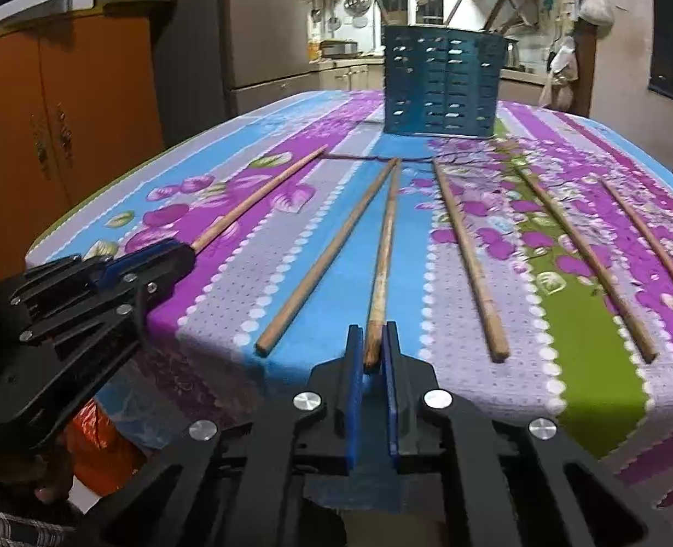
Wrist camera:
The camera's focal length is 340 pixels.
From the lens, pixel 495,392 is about 11 centimeters away.
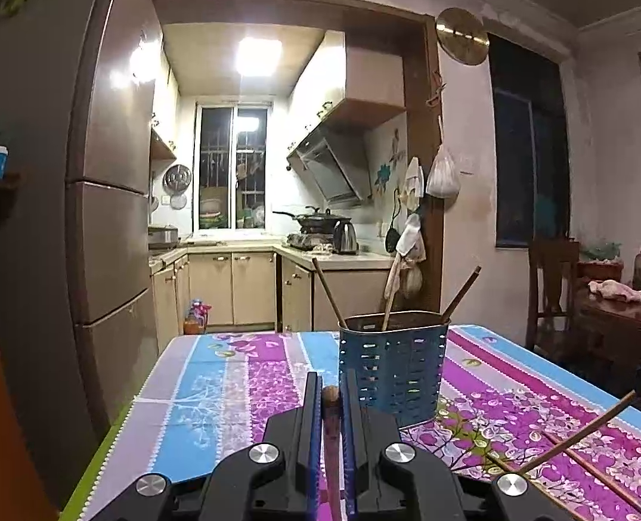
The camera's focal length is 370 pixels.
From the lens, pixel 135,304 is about 109 centimeters away.
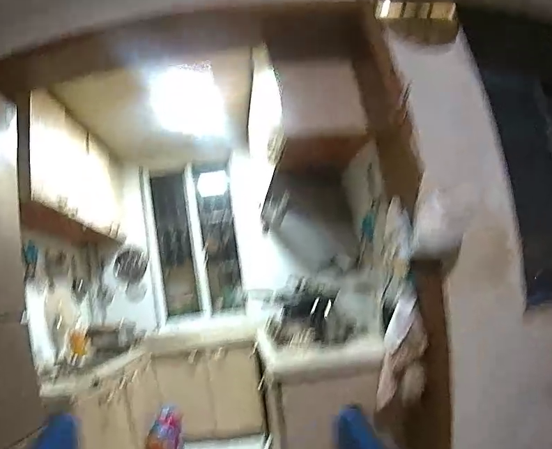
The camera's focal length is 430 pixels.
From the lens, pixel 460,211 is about 138 centimeters away.
